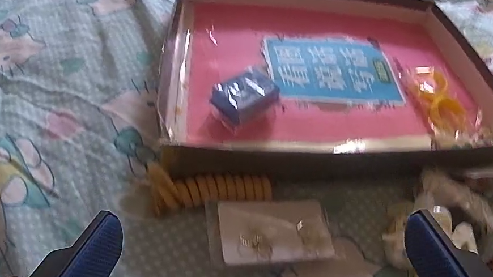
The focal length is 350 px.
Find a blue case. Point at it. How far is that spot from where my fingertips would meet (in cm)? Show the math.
Where the fingertips would meet: at (260, 211), depth ≈ 13.1 cm
Blue case: at (242, 96), depth ≈ 23.9 cm
Forward = object depth − fingertip depth = 23.9 − 13.1 = 10.8 cm
Right of the fingertips ≈ -1.3 cm
Down from the fingertips ≈ -5.1 cm
Straight-line distance = √(forward² + right² + down²) = √(10.8² + (-1.3)² + (-5.1)²) = 12.0 cm
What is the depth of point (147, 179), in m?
0.213
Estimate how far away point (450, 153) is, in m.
0.221
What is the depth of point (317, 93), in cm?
28.6
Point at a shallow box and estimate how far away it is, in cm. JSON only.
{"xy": [483, 68], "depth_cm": 30.9}
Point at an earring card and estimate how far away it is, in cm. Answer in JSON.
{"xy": [273, 238], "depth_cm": 18.6}
